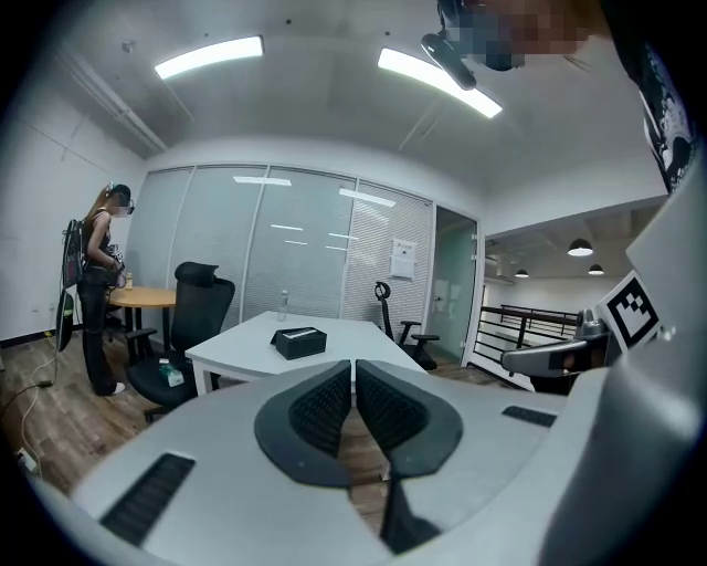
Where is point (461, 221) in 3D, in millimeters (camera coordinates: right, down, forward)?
(1804, -971, 2334)

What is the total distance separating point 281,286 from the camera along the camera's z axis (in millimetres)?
1723

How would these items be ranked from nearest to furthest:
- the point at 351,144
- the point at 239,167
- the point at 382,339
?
the point at 382,339 → the point at 239,167 → the point at 351,144

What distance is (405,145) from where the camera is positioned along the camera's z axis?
2.00m

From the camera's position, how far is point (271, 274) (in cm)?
170.4

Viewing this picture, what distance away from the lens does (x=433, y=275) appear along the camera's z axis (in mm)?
2624

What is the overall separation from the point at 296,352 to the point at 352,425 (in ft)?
2.98

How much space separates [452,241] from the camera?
2.52 metres

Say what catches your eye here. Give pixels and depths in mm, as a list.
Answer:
- tissues (297, 331): 748 mm

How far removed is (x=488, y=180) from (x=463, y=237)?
51.40 inches

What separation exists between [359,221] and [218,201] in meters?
1.74

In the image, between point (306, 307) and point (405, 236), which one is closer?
point (306, 307)

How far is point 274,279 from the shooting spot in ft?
5.62

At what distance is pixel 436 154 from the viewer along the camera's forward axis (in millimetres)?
2084

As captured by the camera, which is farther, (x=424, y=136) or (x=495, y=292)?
(x=495, y=292)

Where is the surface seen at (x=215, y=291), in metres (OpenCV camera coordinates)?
(-0.907, 0.068, 0.946)

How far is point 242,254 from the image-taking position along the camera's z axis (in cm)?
164.1

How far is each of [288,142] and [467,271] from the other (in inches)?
126.75
